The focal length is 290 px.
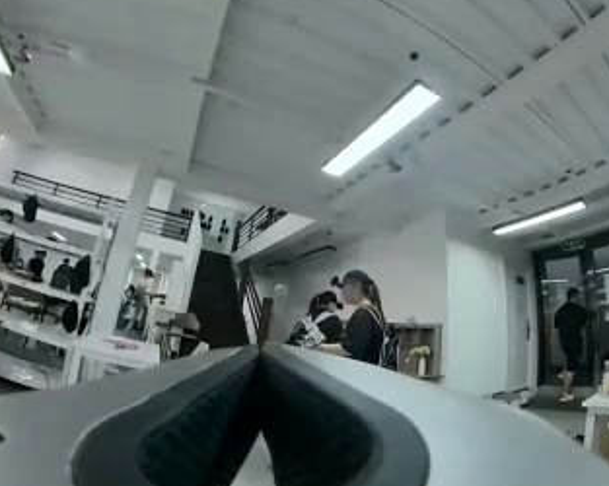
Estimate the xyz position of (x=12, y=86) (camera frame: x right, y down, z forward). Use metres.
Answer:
(-2.834, -1.462, 1.781)

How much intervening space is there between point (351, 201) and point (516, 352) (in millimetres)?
3472

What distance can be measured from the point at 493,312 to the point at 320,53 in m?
4.002

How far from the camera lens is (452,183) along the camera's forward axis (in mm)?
3349

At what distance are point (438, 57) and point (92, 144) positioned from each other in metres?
3.586

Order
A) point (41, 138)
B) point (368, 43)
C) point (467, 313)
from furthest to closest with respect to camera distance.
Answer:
point (467, 313) > point (41, 138) > point (368, 43)

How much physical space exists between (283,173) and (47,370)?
329.2cm

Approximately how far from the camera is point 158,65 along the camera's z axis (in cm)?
186.3

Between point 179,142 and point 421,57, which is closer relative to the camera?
point 421,57

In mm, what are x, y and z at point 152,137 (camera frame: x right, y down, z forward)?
(-1686, -1166, 2861)

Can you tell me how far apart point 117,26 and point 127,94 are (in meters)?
0.800

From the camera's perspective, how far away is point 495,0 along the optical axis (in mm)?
1226

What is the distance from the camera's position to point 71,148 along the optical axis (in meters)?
2.689

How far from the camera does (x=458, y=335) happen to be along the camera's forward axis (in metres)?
3.429

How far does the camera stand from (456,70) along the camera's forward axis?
1.785 metres

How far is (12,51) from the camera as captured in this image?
1459 millimetres

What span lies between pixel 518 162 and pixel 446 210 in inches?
46.82

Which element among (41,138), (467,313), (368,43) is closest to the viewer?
(368,43)

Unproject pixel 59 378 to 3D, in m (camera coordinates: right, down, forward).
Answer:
(-2.150, 1.316, 2.050)

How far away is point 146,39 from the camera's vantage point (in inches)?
63.49

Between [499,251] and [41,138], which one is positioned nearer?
[41,138]

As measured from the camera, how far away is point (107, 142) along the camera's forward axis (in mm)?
2853
